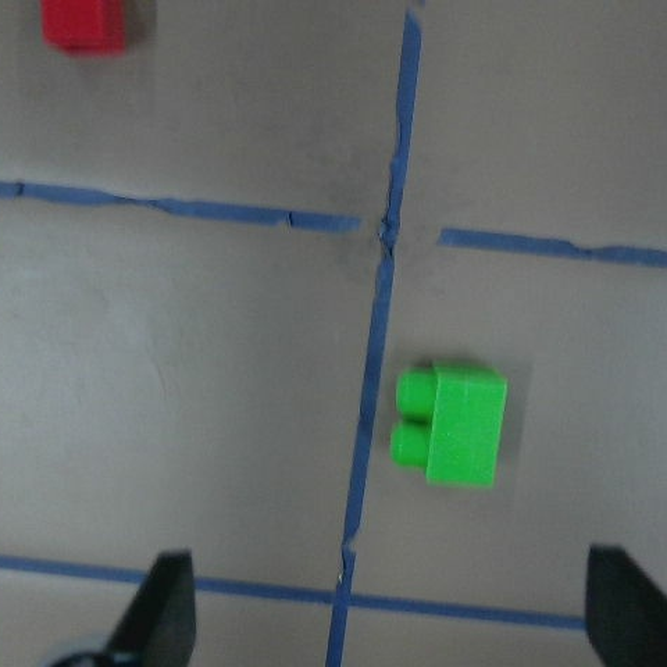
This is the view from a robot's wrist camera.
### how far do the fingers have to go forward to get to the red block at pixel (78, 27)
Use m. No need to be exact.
Roughly 0.19 m

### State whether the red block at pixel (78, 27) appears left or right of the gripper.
Left

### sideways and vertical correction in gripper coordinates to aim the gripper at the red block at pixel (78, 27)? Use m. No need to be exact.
Left by 0.14 m / up by 0.19 m

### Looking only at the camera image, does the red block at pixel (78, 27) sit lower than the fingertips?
No

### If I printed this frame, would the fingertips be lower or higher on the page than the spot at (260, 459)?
Lower

